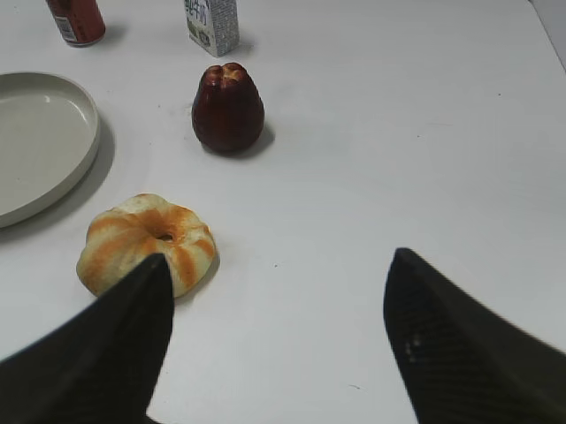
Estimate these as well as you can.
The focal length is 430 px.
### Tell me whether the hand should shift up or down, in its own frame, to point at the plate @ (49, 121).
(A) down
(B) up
(A) down

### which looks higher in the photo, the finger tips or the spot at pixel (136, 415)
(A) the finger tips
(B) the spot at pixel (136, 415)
(A) the finger tips

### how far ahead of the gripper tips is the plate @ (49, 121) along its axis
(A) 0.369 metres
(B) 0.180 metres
(A) 0.369 metres

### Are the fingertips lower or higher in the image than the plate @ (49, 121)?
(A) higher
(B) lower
(B) lower

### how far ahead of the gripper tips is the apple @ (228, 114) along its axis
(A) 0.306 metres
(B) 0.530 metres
(A) 0.306 metres

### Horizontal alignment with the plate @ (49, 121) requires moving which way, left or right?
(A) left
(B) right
(A) left

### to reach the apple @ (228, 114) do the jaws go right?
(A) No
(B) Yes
(A) No

